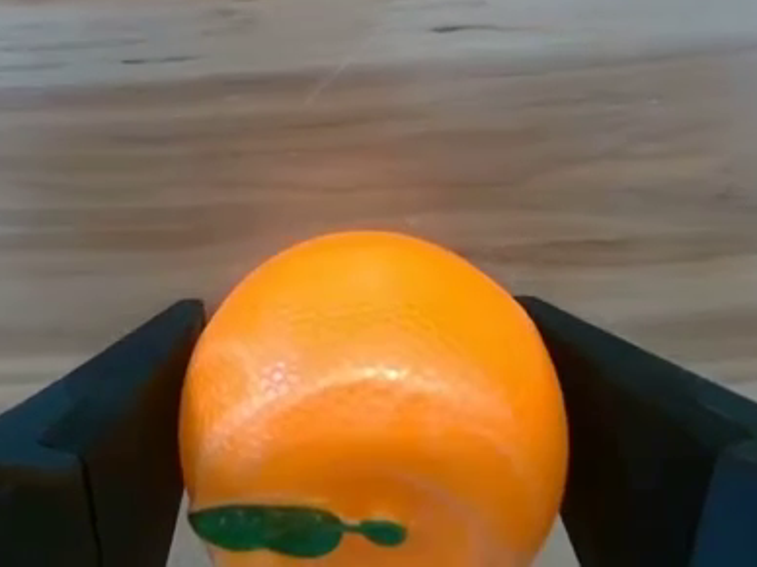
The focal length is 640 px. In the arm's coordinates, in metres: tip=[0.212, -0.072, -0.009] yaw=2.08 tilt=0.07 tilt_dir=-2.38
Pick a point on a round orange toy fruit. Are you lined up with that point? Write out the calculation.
Round orange toy fruit: at (373, 396)
Where the gripper would land: (365, 327)
Gap right in the image: about -0.001 m
Gap up in the image: about 0.010 m, after correcting for the viewing angle (in raw pixels, the point is below the landing spot)
Image right, in the arm's axes = (cos(yaw), sin(yaw)) = (cos(2.08), sin(2.08)) = (-0.487, 0.873)
Image up, in the arm's axes = (-sin(yaw), cos(yaw)) = (-0.873, -0.487)
Move = gap right * image right + gap up * image up = -0.001 * (-0.487, 0.873) + 0.010 * (-0.873, -0.487) = (-0.008, -0.006) m
Goal = tip + move = (0.212, -0.072) + (-0.008, -0.006) = (0.204, -0.078) m
Distance to move = sqrt((-0.008)^2 + (-0.006)^2) = 0.010 m
Lined up (within 0.02 m)? 0.010 < 0.02, so yes
